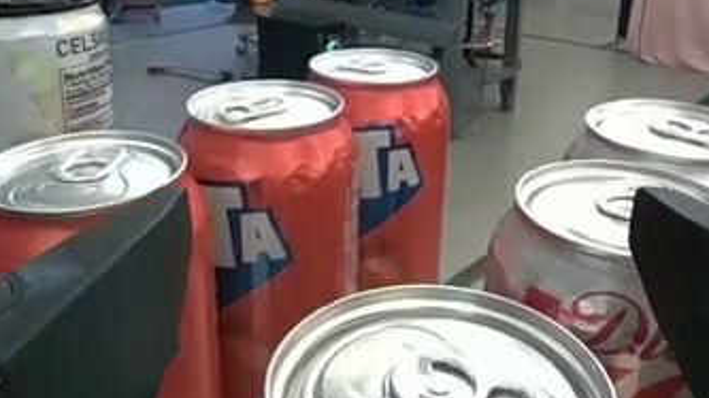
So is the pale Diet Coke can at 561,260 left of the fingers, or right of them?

right

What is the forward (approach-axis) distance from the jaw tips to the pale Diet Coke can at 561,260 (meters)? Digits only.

0.034

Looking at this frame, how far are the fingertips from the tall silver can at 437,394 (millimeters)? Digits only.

26

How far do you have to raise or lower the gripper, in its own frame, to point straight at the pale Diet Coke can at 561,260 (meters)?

down 0.030

